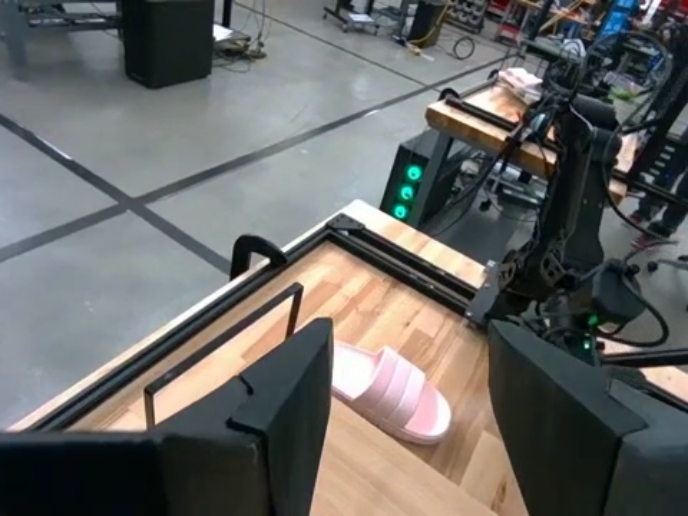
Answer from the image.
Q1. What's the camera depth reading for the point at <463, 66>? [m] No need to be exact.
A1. 5.5 meters

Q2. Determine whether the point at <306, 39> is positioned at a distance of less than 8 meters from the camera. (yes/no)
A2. Yes

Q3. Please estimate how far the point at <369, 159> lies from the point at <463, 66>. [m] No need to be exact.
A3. 3.1 meters

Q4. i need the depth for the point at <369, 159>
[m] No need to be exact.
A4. 3.3 meters

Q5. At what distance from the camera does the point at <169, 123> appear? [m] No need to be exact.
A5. 3.1 meters

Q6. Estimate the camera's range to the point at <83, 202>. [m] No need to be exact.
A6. 2.3 meters

